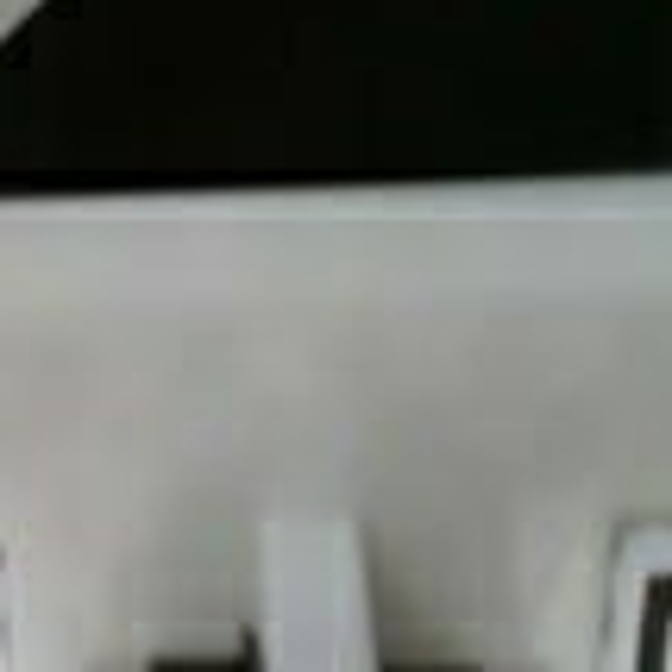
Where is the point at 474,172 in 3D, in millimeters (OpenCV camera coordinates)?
(18, -12, 131)

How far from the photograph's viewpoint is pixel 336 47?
12.5cm

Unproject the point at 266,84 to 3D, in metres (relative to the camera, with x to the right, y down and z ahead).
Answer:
(-0.009, -0.018, 0.126)

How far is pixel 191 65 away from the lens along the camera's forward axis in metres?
0.124

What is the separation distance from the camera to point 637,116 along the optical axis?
130 mm

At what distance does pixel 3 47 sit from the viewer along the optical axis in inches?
4.81

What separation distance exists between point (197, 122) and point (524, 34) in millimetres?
42

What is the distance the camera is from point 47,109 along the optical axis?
124mm

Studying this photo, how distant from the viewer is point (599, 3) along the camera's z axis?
126 mm

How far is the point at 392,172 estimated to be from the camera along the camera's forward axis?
0.130 metres

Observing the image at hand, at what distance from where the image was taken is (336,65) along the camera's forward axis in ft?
0.413

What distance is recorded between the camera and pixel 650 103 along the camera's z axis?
13.0 centimetres

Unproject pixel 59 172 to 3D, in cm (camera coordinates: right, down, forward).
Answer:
(-3.6, -1.2, 12.7)
